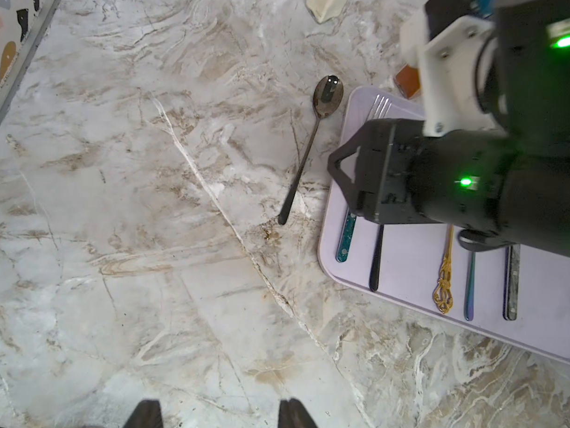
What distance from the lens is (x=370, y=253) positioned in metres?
0.408

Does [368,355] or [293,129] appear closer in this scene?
[368,355]

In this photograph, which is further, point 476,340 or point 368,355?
point 476,340

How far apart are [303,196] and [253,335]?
16.8 centimetres

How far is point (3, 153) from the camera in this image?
29.6cm

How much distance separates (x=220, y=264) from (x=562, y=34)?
0.290 metres

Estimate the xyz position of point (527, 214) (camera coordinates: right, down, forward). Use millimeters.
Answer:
(113, 1, 177)

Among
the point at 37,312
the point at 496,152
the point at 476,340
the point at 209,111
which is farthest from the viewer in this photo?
the point at 476,340

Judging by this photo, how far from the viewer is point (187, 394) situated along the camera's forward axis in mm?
293

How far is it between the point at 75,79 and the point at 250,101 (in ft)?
0.709

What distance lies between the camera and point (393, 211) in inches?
9.22

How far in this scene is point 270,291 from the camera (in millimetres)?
353

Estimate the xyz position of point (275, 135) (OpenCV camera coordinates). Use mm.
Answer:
(-16, -93, 416)

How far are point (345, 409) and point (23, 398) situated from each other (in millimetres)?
324

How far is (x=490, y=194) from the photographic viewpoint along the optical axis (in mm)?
191

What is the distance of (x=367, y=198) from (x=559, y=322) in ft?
1.310

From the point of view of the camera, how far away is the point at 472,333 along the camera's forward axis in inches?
16.74

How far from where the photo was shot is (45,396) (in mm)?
248

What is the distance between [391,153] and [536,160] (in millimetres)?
69

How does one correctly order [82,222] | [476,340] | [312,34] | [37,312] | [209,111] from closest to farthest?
[37,312] < [82,222] < [209,111] < [476,340] < [312,34]

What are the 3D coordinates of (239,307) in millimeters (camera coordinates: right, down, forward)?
(-51, 97, 336)

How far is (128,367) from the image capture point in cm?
28.1

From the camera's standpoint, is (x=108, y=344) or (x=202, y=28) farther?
(x=202, y=28)
